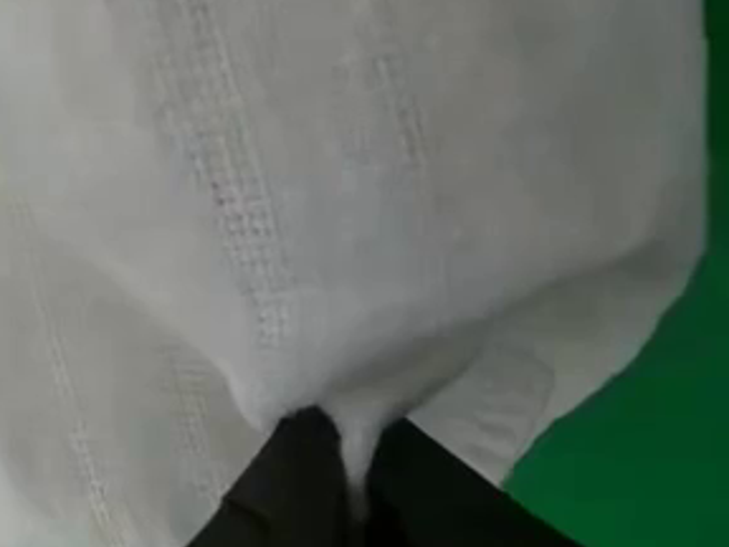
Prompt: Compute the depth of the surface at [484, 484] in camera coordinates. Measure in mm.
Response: 80 mm

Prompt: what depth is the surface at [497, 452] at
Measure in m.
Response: 0.128 m

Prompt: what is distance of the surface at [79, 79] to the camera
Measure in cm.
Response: 11.3 cm

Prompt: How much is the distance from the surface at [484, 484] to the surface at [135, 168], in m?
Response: 0.066 m

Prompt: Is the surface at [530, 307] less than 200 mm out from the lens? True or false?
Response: true

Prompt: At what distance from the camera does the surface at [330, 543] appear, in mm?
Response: 69 mm

